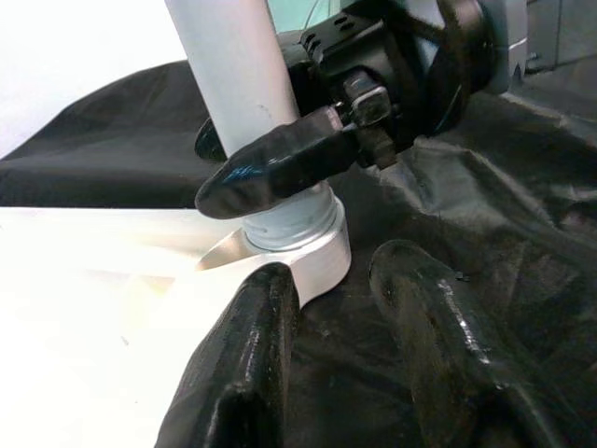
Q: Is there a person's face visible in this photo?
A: No, there is no face visible in the photo.
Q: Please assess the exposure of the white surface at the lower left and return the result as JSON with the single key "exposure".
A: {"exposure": "overexposed"}
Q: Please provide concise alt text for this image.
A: A black robotic gripper is positioned around a pale cylindrical tube, with two dark gripper fingers in the foreground.
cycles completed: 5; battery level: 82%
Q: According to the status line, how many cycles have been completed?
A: 5 cycles
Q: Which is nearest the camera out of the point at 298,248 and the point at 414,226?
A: The point at 298,248
